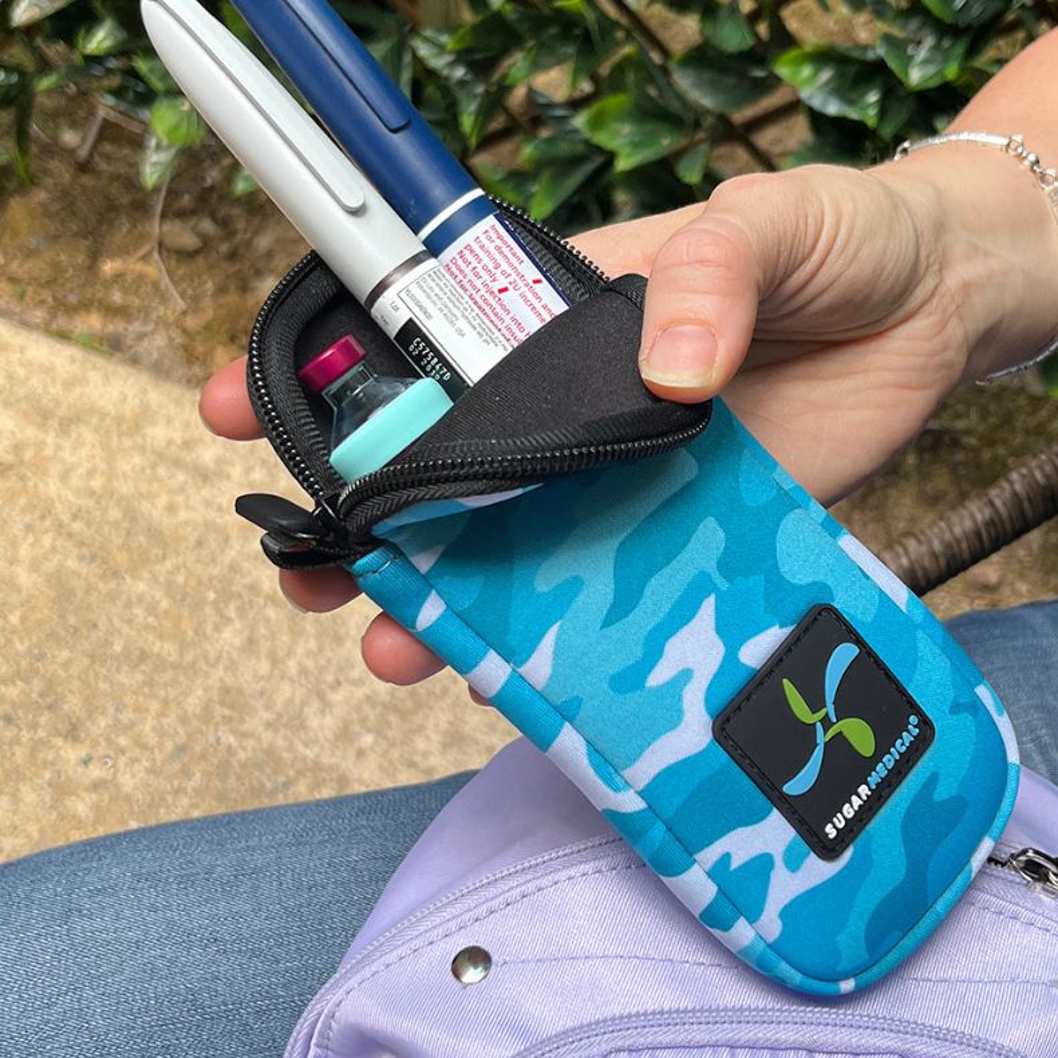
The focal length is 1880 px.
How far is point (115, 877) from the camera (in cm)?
42.5
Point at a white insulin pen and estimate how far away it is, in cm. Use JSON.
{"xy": [322, 190], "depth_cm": 36.1}
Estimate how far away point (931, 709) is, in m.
0.359
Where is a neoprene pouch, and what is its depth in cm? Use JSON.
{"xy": [662, 630], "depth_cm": 34.4}
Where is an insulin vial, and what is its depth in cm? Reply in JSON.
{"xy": [370, 407], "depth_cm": 35.7}
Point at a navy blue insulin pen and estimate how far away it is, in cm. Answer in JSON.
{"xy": [386, 135], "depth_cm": 37.0}
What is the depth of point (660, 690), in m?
0.343
